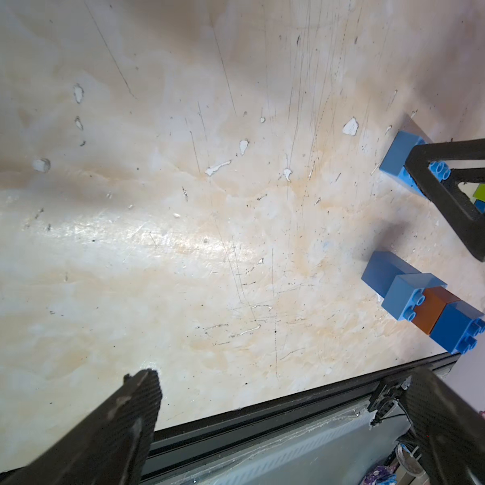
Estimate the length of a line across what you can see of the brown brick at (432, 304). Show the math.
Actual span ≈ 3.9 cm
Edges: (415, 325), (446, 289)
Span in pixels = √((446 - 415)² + (325 - 289)²) = 48 px
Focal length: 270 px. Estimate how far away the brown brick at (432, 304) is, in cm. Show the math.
Depth = focal length · actual span / span in pixels = 270 · 3.9 / 48 = 21.9 cm
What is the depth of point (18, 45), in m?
0.092
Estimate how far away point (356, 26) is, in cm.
15.5
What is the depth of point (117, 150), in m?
0.121
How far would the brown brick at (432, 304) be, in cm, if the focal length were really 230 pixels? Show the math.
Depth = focal length · actual span / span in pixels = 230 · 3.9 / 48 = 18.7 cm
